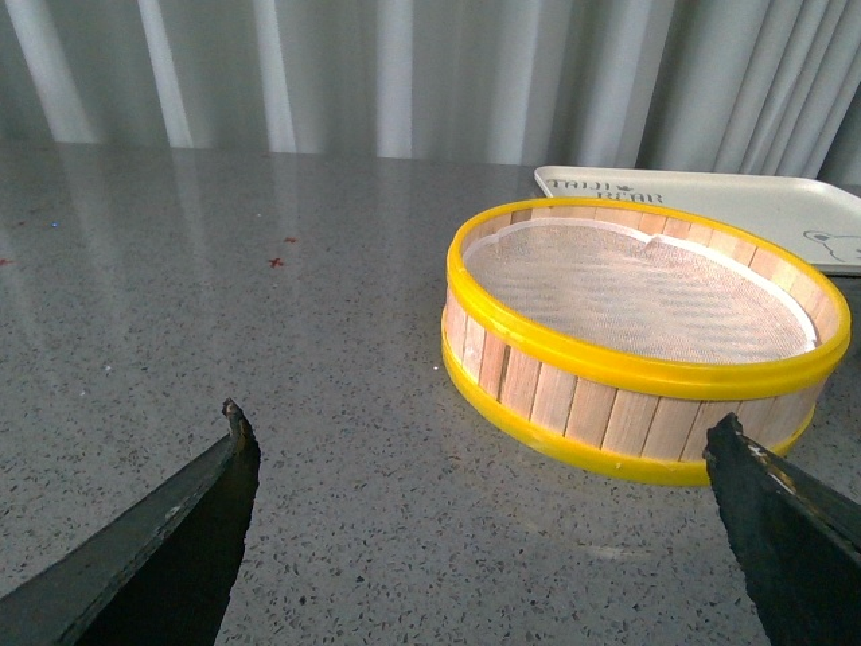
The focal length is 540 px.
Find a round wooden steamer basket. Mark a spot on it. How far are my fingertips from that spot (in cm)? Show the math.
Where the fingertips would meet: pixel (476, 444), depth ≈ 10.2 cm
Round wooden steamer basket: pixel (608, 411), depth ≈ 24.2 cm
Forward = object depth - fingertip depth = 24.2 - 10.2 = 14.0 cm
Right of the fingertips ≈ 7.2 cm
Down from the fingertips ≈ 1.5 cm
Distance = sqrt(forward^2 + right^2 + down^2) = sqrt(14.0^2 + 7.2^2 + 1.5^2) = 15.8 cm
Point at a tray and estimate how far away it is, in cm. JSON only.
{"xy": [805, 216], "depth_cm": 62.5}
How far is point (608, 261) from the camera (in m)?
0.400
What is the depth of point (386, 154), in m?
0.746
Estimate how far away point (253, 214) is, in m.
0.540
